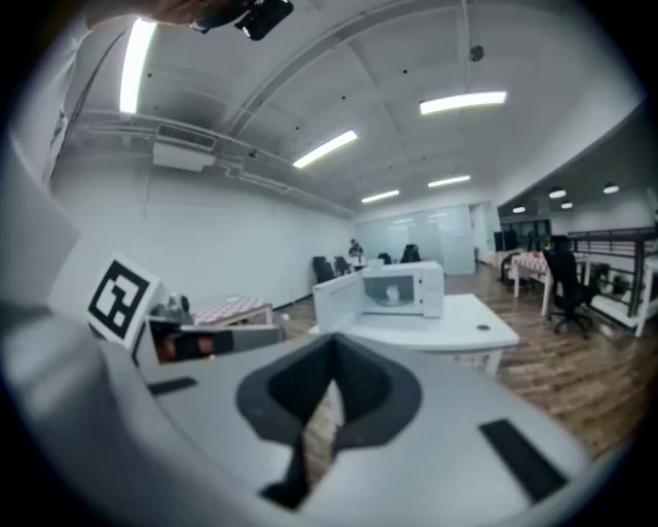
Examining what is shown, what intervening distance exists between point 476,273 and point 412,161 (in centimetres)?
413.0

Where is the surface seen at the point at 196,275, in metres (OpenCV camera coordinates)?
(-2.325, 0.282, 2.138)

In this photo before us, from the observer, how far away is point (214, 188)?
8.122 ft

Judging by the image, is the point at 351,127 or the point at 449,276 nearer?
the point at 351,127

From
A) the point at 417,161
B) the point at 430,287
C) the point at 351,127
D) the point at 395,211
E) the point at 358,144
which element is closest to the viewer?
the point at 430,287

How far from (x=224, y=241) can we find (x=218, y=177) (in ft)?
4.49

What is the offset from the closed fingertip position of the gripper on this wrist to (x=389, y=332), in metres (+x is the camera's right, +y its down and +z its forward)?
(0.252, 0.271, 0.511)

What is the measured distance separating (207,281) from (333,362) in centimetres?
311.2

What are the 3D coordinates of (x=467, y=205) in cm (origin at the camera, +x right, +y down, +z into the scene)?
(441.8, -176.2, 400.0)

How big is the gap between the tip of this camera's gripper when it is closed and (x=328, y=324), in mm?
509

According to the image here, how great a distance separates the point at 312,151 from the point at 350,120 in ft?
4.09

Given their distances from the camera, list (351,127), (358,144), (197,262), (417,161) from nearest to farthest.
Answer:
(197,262)
(351,127)
(358,144)
(417,161)

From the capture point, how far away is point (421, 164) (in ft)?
13.30

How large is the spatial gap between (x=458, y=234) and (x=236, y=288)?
20.573 feet

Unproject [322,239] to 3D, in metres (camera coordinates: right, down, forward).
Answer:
(-0.338, -0.621, 4.861)

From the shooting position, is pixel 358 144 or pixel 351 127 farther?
pixel 358 144

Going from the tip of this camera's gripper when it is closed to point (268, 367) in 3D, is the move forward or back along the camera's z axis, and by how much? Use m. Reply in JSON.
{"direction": "back", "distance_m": 0.048}

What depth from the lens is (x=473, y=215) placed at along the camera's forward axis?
387.1 cm

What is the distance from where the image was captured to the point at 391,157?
385.5 cm

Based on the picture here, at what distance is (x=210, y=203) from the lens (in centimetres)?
241.4

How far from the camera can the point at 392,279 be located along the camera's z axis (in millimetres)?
1020

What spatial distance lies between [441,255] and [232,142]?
20.699ft

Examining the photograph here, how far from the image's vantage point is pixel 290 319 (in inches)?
110.65

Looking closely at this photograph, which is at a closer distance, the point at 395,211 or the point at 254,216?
the point at 254,216

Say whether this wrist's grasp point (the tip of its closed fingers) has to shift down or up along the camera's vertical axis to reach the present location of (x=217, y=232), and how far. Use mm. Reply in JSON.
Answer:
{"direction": "up", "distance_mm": 558}

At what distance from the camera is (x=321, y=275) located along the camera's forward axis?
3.80m

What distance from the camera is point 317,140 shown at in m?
2.96
